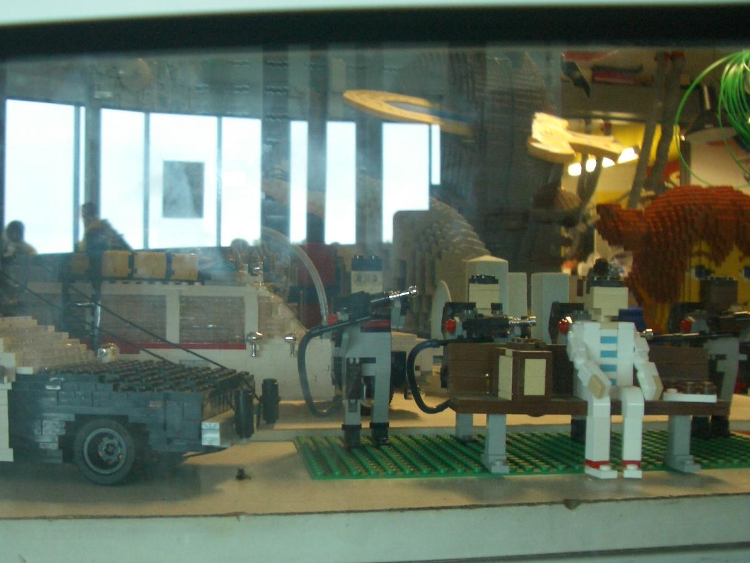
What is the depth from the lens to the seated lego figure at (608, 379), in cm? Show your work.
Opposite edges: (602, 286), (631, 478)
Real span across the view ≈ 8.9 cm
Span in the image = √((631 − 602)² + (478 − 286)²) = 194 px
Focal length ≈ 1020 px
Depth = focal length × real span / span in the image = 1020 × 8.9 / 194 = 46.8 cm
